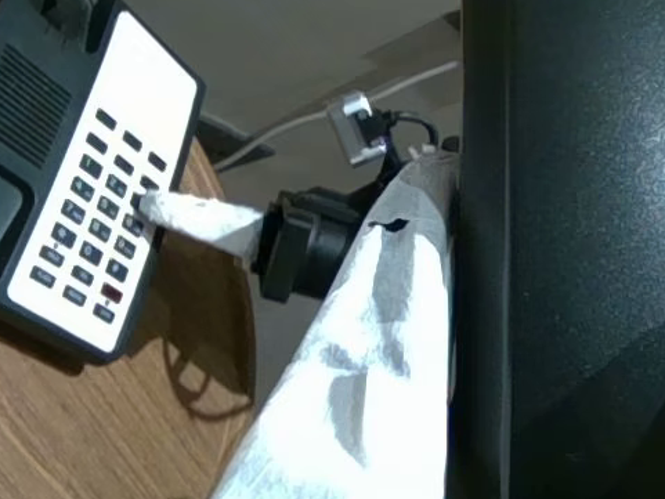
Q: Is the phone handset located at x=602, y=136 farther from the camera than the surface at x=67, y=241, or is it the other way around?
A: surface at x=67, y=241
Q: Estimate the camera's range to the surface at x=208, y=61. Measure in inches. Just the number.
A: 36.5
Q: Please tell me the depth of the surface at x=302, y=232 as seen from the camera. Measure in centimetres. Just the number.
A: 53.4
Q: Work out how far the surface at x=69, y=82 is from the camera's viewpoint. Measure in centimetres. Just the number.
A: 54.0
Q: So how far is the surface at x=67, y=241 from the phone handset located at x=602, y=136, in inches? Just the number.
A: 18.2
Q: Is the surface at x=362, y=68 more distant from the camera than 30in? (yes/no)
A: yes
